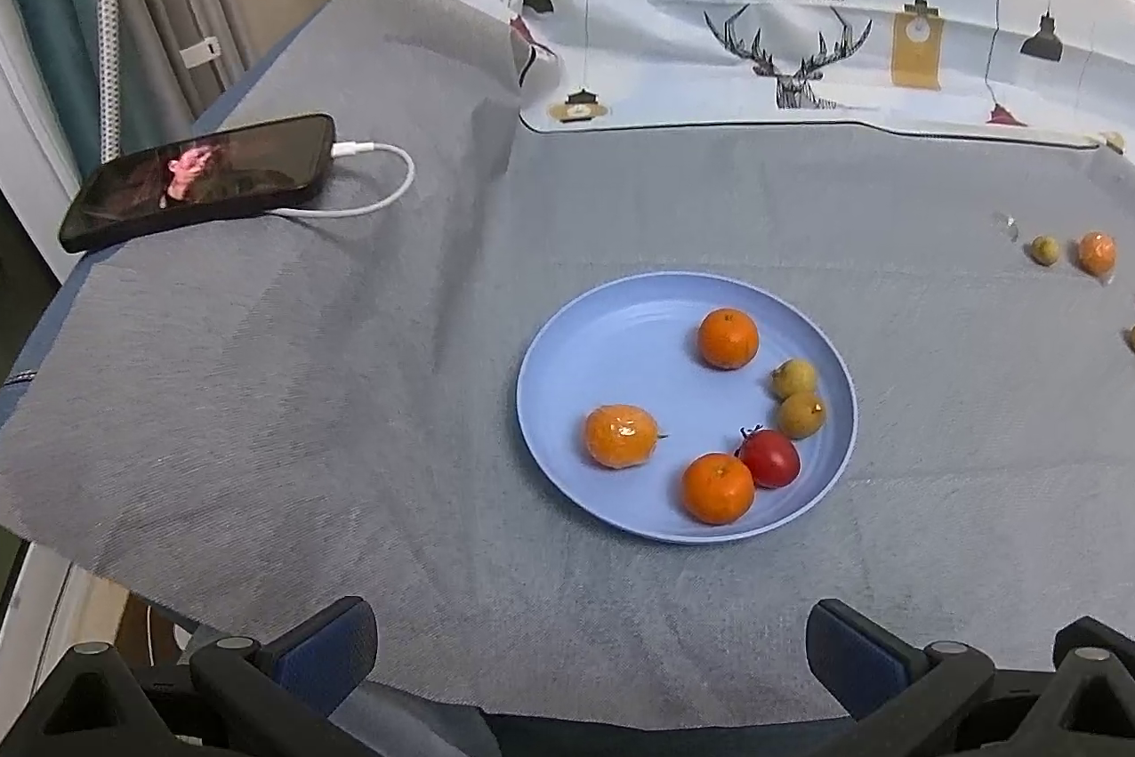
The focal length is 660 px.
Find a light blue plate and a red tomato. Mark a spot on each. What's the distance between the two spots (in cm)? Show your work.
Light blue plate: pixel (578, 348), depth: about 41.4 cm
Red tomato: pixel (769, 458), depth: about 35.0 cm
Offset across the image: about 12.5 cm
Depth offset = 41.4 - 35.0 = 6.4 cm
Straight-line distance = sqrt(offset across the image^2 + depth offset^2) = sqrt(12.5^2 + 6.4^2) = 14.0 cm
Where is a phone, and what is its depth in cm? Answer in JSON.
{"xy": [202, 180], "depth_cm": 28.4}
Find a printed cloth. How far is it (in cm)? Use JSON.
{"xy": [881, 53], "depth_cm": 60.6}
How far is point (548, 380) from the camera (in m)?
0.397
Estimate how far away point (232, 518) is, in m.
0.229
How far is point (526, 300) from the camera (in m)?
0.450
